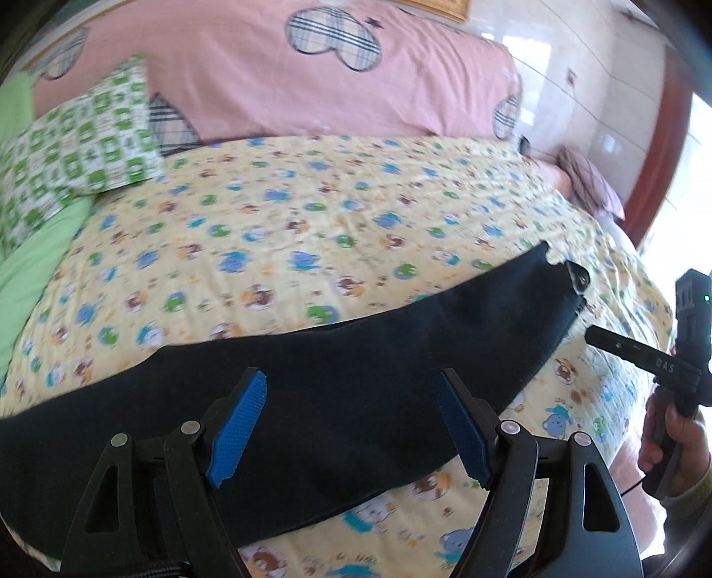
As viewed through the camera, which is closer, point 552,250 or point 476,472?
point 476,472

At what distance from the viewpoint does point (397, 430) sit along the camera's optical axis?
0.174 meters

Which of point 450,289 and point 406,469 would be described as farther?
point 450,289

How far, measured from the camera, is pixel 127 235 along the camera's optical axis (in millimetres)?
276

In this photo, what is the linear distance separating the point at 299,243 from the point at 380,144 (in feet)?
1.147

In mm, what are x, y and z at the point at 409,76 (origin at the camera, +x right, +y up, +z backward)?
(136, 512, -470)

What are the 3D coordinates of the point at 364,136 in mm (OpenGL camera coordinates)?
(28, 344, -516)

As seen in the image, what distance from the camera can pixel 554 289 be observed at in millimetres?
251

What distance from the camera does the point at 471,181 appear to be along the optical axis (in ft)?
1.514

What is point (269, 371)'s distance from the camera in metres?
0.192

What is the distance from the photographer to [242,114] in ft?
1.291

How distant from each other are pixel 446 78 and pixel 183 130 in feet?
2.044

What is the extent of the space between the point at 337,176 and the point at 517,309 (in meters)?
0.319

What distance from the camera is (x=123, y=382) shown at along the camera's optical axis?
0.158m

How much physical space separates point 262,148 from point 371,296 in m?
0.367

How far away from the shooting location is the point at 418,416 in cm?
18.1

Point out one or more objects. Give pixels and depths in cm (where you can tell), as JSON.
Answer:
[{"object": "yellow cartoon-print sheet", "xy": [289, 213], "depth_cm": 33.2}, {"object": "purple cloth", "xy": [587, 182]}]

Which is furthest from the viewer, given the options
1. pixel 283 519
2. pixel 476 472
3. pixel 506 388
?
pixel 506 388
